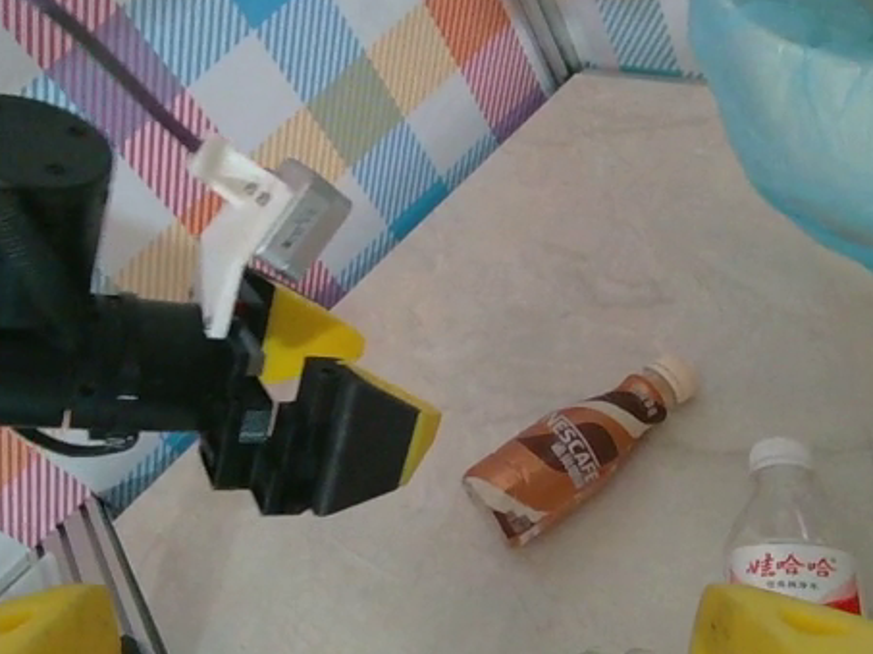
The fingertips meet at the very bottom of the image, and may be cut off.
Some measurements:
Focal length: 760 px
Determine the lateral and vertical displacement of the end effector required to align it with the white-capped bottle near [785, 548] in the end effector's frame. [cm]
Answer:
18.2 cm right; 17.2 cm down
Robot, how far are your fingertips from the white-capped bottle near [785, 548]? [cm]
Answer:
32.5 cm
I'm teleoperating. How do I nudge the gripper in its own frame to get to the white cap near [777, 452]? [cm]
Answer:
20.3 cm right; 16.0 cm down; 27.0 cm forward
